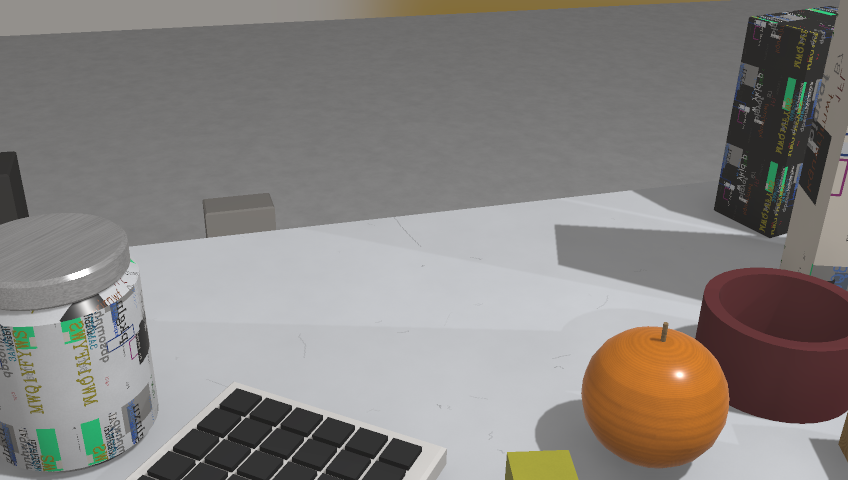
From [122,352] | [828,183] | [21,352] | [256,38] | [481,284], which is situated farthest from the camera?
[256,38]

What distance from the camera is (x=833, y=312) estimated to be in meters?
0.53

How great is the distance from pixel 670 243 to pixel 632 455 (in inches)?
11.29

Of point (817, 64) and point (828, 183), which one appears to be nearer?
point (828, 183)

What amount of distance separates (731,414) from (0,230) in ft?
1.31

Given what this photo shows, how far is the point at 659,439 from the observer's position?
421mm

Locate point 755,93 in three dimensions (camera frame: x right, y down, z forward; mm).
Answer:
(254, -112, 678)

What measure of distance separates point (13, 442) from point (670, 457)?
0.32 m

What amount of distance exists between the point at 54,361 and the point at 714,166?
281.9 centimetres

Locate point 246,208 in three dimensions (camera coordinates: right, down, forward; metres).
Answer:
(-0.418, -0.074, 2.077)

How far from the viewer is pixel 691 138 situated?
3.21 m

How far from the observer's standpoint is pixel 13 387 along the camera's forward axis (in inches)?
16.26

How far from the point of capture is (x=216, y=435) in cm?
44.9

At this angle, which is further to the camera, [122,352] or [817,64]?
[817,64]

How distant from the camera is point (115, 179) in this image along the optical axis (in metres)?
2.77

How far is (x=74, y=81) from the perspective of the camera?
3.69 m

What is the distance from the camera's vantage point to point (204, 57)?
4.05 meters
